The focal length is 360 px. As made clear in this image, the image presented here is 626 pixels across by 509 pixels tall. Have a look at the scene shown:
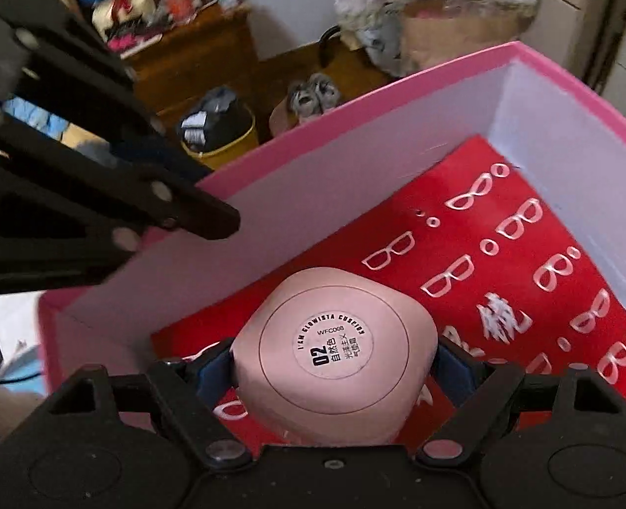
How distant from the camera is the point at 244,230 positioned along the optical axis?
173 millimetres

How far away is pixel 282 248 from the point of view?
0.664ft

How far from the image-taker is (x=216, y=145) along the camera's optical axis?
3.029 feet

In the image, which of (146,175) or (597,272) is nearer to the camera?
(146,175)

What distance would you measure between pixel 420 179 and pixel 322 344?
14.2 cm

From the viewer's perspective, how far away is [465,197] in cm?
21.5

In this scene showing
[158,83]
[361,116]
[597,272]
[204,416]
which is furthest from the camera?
[158,83]

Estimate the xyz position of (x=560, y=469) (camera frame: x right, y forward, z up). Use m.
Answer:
(0.040, 0.043, -0.036)

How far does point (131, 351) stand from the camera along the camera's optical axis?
18.7 cm

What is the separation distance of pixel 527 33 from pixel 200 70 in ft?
3.226

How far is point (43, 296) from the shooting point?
0.129 metres

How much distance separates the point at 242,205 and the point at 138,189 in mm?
62

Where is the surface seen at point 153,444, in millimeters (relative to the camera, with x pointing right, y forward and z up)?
(-29, 55, -33)

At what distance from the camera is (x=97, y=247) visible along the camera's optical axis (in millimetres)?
83

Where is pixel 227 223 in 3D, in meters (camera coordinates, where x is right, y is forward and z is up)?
(-0.035, 0.148, 0.013)

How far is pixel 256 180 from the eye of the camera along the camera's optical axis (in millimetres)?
153

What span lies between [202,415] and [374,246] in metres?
0.166

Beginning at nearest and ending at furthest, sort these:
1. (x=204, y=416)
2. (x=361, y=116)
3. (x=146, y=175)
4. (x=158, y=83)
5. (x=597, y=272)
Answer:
(x=204, y=416) → (x=146, y=175) → (x=361, y=116) → (x=597, y=272) → (x=158, y=83)

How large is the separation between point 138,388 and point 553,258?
21.9 centimetres

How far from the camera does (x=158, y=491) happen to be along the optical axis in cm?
4.4

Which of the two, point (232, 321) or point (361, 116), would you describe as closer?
point (361, 116)

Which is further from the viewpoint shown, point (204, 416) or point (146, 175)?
point (146, 175)

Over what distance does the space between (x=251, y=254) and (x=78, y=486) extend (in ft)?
0.509
